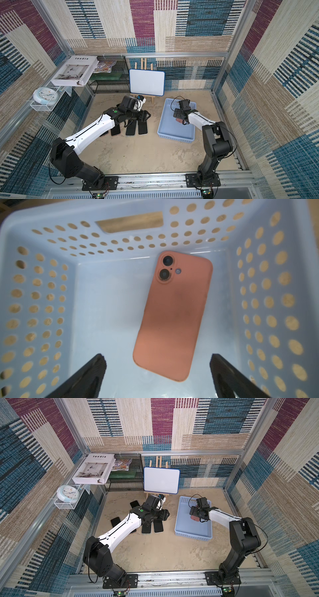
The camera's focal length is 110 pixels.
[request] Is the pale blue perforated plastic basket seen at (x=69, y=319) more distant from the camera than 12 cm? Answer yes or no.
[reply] yes
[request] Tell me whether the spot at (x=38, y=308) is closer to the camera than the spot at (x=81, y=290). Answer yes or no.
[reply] yes
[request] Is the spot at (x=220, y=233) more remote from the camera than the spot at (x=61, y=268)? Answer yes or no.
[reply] no
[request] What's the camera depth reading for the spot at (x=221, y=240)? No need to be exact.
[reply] The camera is 14 cm from the spot at (x=221, y=240).
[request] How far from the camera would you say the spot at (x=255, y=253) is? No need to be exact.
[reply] It's roughly 11 cm from the lens.
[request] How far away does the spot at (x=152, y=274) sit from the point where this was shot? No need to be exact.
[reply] Looks like 17 cm.
